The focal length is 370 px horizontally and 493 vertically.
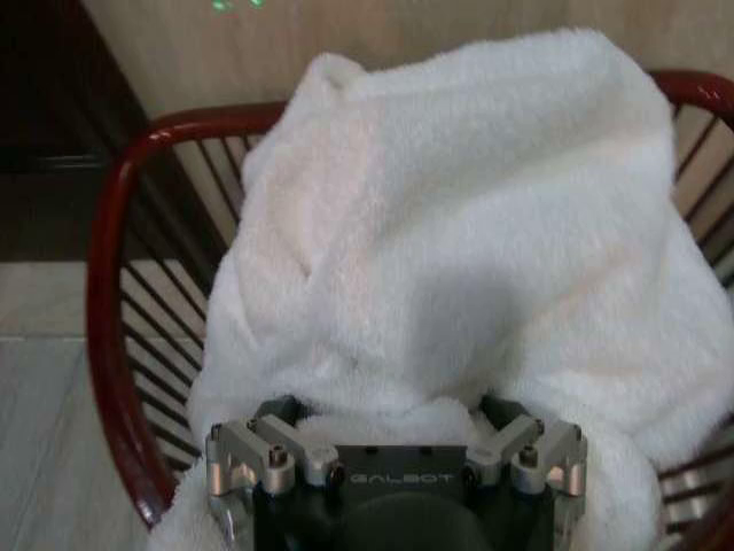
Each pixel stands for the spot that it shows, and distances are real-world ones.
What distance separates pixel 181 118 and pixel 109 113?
8.8 centimetres

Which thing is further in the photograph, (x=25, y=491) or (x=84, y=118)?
(x=25, y=491)

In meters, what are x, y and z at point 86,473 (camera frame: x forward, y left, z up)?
(0.461, 0.361, -0.181)

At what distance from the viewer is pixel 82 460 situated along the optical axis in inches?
18.37

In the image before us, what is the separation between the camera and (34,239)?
0.556 metres

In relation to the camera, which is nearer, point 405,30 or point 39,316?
point 405,30

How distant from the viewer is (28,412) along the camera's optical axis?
0.494m

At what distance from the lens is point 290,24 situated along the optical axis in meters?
0.247

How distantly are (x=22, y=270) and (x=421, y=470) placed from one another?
2.403 feet

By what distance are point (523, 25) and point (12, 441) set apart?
2.247 ft

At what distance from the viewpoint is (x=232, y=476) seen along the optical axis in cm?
14.2

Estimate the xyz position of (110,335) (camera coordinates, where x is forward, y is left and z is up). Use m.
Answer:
(0.195, 0.140, -0.021)

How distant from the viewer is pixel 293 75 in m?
0.273

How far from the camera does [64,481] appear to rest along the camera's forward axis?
1.504ft

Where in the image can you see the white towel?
(482, 241)

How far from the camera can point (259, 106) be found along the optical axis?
0.808ft

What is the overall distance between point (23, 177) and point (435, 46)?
535 millimetres

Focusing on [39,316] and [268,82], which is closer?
[268,82]
